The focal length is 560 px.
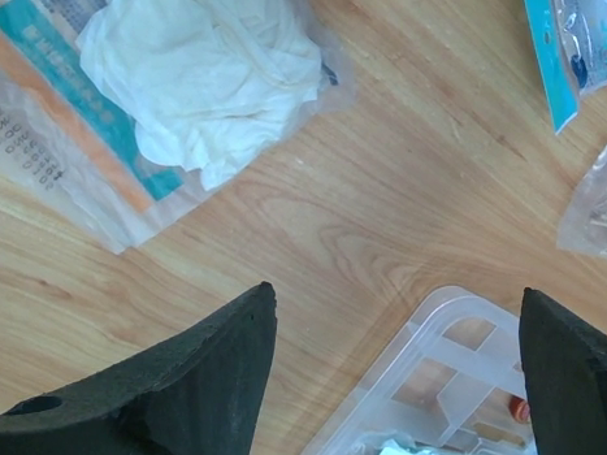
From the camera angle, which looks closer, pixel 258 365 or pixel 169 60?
pixel 258 365

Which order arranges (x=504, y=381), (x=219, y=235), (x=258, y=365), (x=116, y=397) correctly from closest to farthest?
1. (x=116, y=397)
2. (x=258, y=365)
3. (x=219, y=235)
4. (x=504, y=381)

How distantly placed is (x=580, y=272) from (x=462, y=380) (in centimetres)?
9.0

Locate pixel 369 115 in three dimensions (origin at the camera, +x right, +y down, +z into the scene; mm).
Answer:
(28, -47, 234)

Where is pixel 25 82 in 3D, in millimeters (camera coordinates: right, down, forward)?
(-93, -49, 209)

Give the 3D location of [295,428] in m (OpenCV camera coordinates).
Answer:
(-0.003, 0.110, 0.312)

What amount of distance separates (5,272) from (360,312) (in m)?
0.15

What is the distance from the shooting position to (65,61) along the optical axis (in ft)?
0.69

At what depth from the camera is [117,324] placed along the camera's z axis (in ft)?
0.86

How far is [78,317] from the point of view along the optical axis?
0.849 ft

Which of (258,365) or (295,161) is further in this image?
(295,161)

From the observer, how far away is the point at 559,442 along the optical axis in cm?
10.3

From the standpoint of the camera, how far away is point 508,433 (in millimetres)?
345

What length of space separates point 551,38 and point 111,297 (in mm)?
214

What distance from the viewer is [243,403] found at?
12.1 centimetres

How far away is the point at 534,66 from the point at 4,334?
0.25m

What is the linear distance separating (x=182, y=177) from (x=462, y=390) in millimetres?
184

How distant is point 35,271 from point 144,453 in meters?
0.19

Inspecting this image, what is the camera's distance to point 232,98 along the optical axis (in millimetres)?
211

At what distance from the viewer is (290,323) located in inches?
10.95

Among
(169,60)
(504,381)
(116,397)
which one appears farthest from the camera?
(504,381)

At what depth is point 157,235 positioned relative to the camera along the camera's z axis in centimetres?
24.7

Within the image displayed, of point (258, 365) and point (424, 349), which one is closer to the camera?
point (258, 365)
